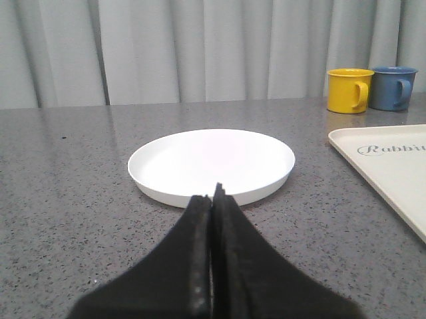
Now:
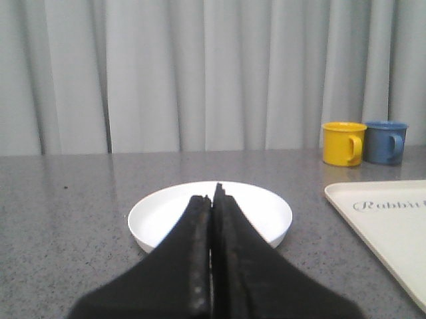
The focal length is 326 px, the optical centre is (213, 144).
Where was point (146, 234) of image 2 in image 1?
[146, 179]
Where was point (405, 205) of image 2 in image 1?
[410, 148]
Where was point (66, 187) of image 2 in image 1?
[64, 137]
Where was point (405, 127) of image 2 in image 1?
[414, 71]
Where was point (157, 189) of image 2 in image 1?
[157, 138]
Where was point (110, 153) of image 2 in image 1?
[108, 105]
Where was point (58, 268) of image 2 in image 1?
[59, 211]
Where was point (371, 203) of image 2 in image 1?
[376, 147]
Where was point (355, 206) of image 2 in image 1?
[359, 150]
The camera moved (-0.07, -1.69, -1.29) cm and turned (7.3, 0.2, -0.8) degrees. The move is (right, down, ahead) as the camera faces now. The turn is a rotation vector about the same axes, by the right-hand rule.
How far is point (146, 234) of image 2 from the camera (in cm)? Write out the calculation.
In image 1: (146, 179)
Lens distortion: small
Corrected for the turn = (146, 179) rotated by (-7.3, -0.2, 0.8) degrees = (143, 221)
Parallax in y = 221 - 234 = -13 px
Pixels from centre = 221 - 144 = 77 px
Depth = (focal length × move down - pixels from centre × move ahead) / parallax = (326 × (-1.69) - 77 × (-1.29)) / (-13) = (-550.94 - (-99.33)) / (-13) = -451.61 / (-13) = 34.7 cm
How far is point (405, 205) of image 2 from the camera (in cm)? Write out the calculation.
In image 1: (410, 148)
Lens distortion: small
Corrected for the turn = (410, 148) rotated by (-7.3, -0.2, 0.8) degrees = (410, 193)
Parallax in y = 193 - 205 = -12 px
Pixels from centre = 193 - 144 = 49 px
Depth = (focal length × move down - pixels from centre × move ahead) / parallax = (326 × (-1.69) - 49 × (-1.29)) / (-12) = (-550.94 - (-63.21)) / (-12) = -487.73 / (-12) = 40.6 cm
